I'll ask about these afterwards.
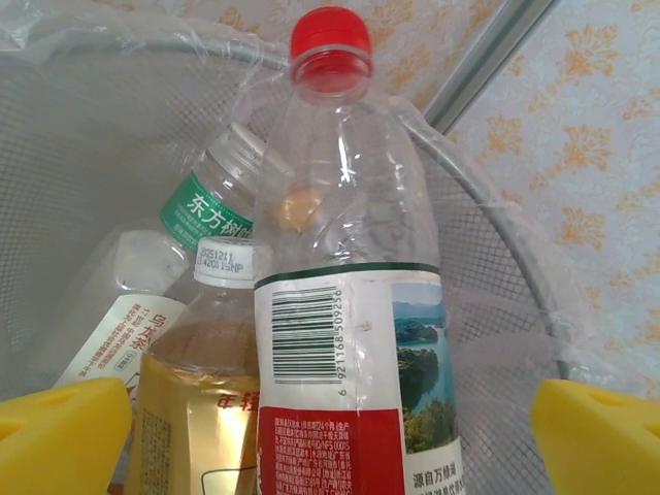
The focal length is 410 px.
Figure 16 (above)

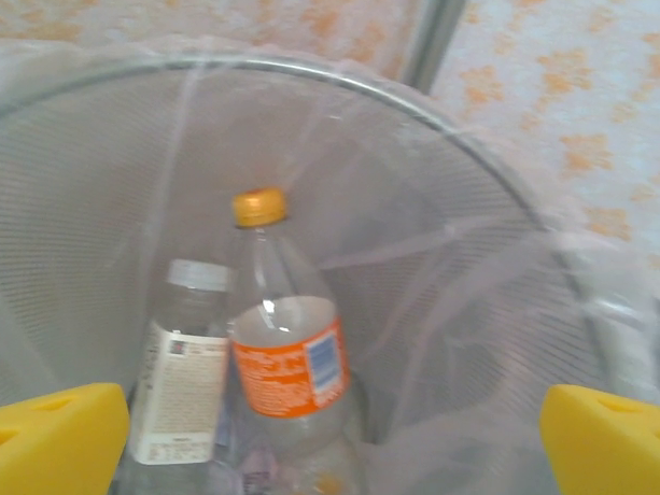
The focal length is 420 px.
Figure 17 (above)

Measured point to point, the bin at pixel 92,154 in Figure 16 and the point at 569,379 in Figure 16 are 9 inches apart.
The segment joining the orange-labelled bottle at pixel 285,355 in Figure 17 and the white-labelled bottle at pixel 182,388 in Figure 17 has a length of 3 inches.
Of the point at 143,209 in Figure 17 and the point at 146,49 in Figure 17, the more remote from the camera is the point at 143,209 in Figure 17.
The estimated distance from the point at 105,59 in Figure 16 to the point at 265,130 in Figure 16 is 3 inches.
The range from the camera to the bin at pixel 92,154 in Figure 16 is 7 inches.
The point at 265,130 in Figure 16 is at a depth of 8 inches.
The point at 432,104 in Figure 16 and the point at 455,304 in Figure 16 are 16 inches apart.
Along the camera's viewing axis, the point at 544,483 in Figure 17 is 6 inches out.
